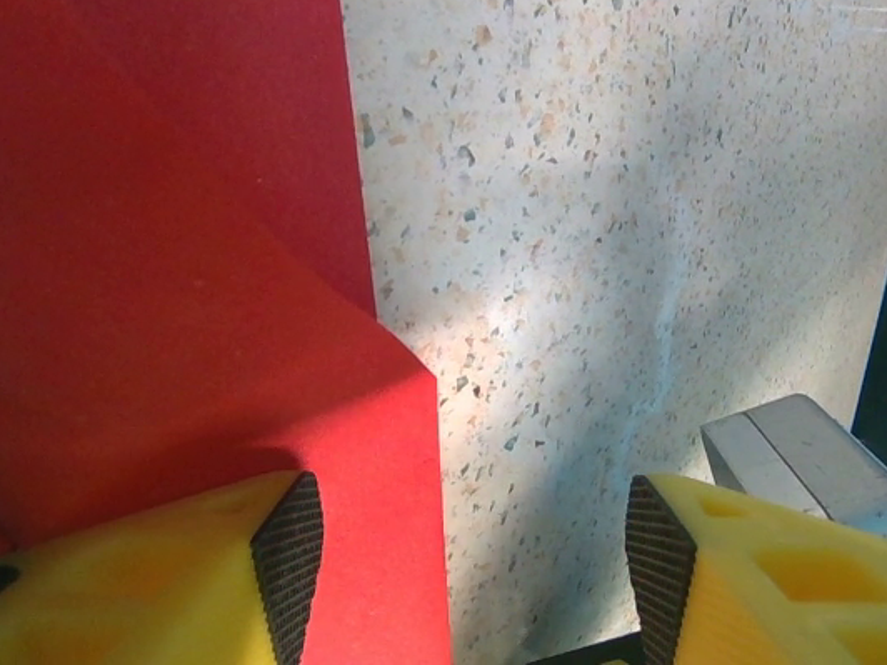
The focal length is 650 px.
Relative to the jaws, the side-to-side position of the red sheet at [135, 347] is 37 millimeters left.
